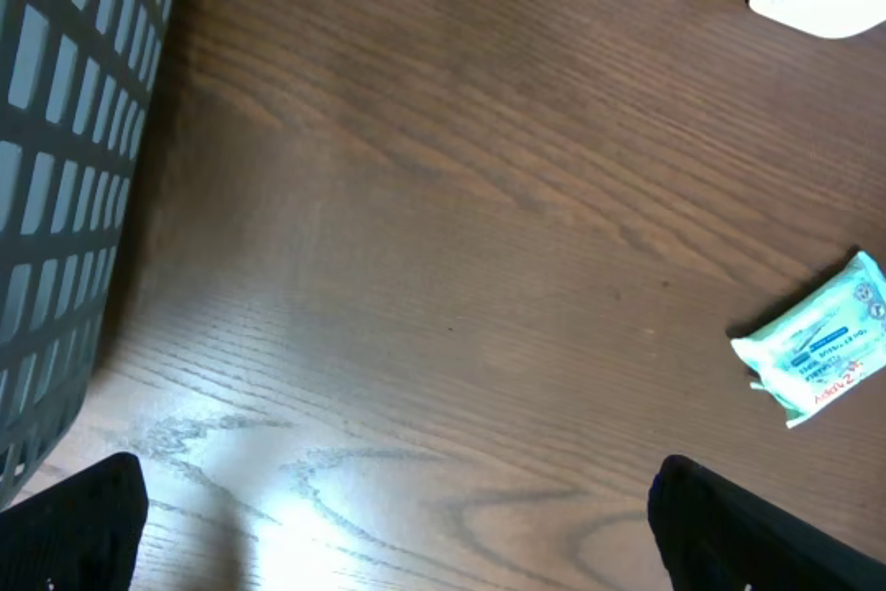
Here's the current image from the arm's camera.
<question>Can you see if the packet located at (819, 350) is left of the fingertips?
(A) No
(B) Yes</question>
<answer>(A) No</answer>
<question>Please estimate how far the packet located at (819, 350) lies ahead of the gripper tips along its pointing axis.
(A) 144 mm
(B) 268 mm</question>
<answer>(B) 268 mm</answer>
